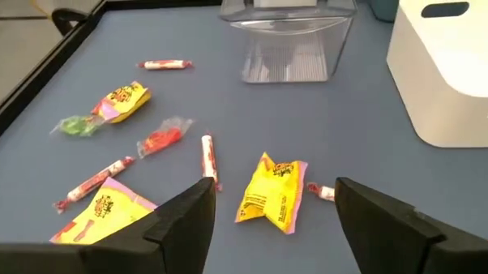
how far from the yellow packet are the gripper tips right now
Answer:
0.137 m
